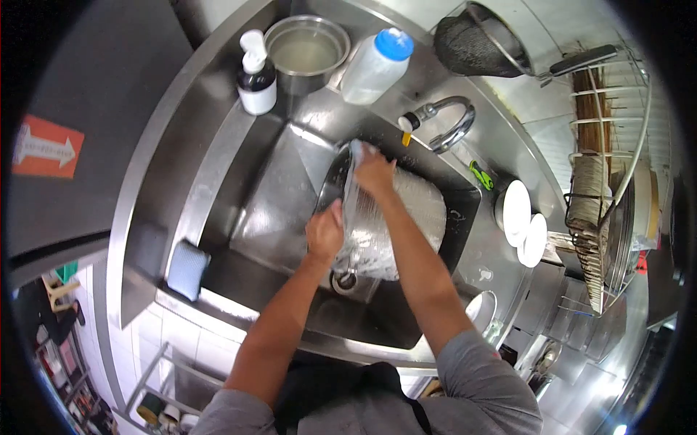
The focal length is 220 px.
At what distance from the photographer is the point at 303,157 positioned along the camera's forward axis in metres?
0.771

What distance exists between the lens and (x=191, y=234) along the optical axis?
372 mm

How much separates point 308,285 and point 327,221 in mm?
128

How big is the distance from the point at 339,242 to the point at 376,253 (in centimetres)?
12.0

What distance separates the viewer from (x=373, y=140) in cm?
60.0

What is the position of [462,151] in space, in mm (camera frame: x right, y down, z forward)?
(312, -206, 526)

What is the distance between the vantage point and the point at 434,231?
0.546 m

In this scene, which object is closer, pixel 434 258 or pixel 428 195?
pixel 434 258

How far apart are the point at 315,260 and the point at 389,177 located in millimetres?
222

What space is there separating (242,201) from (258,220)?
8.9cm

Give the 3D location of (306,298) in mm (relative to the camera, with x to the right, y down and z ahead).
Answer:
(-75, 129, 388)

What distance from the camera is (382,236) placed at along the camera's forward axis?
50.4 centimetres

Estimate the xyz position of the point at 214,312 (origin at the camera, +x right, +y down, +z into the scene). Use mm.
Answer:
(-263, 167, 360)

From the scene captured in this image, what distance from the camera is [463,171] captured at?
21.04 inches

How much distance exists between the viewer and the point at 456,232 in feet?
2.018

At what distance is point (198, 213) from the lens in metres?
0.371

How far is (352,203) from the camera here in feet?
1.547

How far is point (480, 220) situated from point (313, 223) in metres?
0.481

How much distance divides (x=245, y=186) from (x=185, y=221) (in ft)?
1.172
